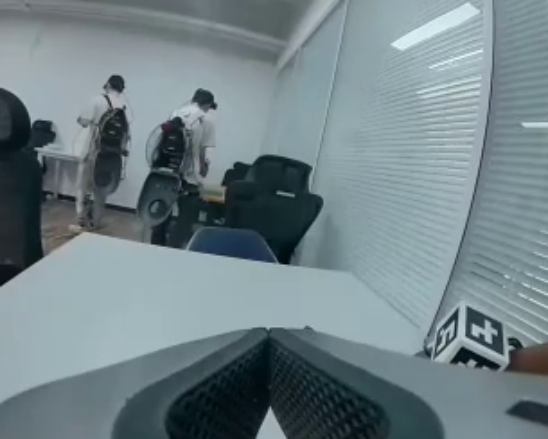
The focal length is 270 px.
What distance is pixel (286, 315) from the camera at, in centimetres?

Around 65.4 centimetres.

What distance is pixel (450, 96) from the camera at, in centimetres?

Depth: 66.3 centimetres.

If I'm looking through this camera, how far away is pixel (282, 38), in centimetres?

316.9 centimetres.

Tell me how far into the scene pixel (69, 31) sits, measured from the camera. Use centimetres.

Roughly 276.4 centimetres from the viewpoint.

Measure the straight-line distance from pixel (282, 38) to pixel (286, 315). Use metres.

Roughly 3.656 metres in a straight line.

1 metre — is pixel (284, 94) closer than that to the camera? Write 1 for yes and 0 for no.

0

